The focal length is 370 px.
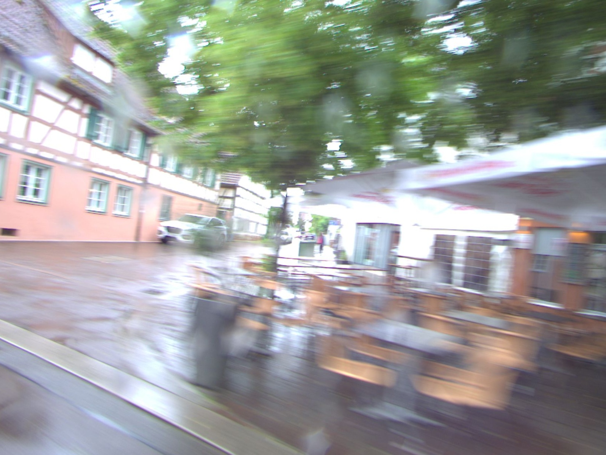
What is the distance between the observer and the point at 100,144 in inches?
604

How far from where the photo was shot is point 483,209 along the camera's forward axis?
543 centimetres

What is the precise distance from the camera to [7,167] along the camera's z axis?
11.8 meters

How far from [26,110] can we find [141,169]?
566cm

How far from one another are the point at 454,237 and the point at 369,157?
8.57 m

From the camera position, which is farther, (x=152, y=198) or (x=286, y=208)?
(x=152, y=198)

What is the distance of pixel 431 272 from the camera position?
13844mm

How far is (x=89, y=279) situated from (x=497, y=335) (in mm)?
10760

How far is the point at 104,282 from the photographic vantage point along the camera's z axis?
8.04 metres

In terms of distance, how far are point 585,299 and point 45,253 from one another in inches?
551

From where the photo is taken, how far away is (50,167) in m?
13.2

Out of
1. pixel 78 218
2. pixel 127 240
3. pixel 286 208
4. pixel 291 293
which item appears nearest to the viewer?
pixel 286 208

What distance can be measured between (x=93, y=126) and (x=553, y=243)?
1590 centimetres

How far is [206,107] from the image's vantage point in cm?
315

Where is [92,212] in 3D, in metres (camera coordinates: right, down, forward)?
(-8.20, -0.54, 15.26)

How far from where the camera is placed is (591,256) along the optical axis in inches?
333

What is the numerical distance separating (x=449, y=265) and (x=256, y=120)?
11.2 meters

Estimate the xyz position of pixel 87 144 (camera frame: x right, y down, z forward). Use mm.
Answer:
(-8045, -2980, 14699)

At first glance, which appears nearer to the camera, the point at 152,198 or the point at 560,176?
the point at 560,176

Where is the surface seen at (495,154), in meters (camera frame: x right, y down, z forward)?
(2.29, -0.83, 4.33)

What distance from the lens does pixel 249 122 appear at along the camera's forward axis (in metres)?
3.44

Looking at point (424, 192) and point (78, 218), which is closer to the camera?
point (424, 192)

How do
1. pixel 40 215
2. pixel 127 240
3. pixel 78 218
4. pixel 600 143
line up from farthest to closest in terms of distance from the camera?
1. pixel 127 240
2. pixel 78 218
3. pixel 40 215
4. pixel 600 143
